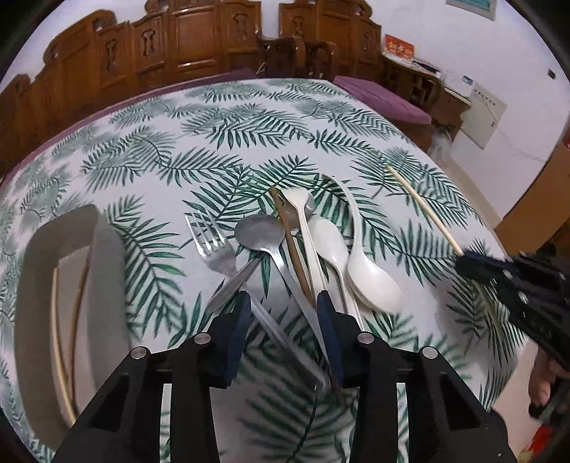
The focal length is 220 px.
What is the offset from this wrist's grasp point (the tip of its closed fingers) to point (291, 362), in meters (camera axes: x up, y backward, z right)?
(-0.051, -0.009, 0.005)

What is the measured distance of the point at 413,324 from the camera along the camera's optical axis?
16.0cm

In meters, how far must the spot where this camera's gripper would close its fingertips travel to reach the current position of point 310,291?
0.045

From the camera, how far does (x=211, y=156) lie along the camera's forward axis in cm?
25.9

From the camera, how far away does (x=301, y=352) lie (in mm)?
144

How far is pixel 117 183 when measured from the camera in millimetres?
223

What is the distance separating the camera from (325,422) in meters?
0.115

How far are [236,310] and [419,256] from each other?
193mm

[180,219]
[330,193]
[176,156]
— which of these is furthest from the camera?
[176,156]

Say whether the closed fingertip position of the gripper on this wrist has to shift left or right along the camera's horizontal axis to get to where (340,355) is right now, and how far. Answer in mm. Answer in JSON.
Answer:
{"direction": "right", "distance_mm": 22}

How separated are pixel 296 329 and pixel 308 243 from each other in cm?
7.2

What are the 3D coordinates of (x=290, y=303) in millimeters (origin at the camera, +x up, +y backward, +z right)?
(-47, -165, 4)

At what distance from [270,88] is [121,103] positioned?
2.883 feet

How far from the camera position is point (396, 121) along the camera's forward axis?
0.764 meters

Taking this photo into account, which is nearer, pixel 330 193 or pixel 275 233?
pixel 275 233

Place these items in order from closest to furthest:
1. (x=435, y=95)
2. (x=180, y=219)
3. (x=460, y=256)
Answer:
(x=460, y=256)
(x=180, y=219)
(x=435, y=95)

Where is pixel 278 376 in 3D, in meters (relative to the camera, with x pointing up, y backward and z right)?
(-0.094, -0.133, -0.005)

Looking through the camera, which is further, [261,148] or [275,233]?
[261,148]

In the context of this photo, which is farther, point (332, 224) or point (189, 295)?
point (332, 224)

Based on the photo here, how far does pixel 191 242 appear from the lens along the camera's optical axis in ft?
0.612

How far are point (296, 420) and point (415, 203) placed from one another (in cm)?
27.4

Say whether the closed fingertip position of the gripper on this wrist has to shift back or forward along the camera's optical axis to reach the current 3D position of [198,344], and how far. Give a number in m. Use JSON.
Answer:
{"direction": "back", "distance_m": 0.056}

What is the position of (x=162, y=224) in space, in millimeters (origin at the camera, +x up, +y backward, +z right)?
(18, -195, -123)

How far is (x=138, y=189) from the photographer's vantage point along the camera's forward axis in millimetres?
220

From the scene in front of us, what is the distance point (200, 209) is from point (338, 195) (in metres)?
0.149

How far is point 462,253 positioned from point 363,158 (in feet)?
0.670

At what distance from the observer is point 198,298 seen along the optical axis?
0.523ft
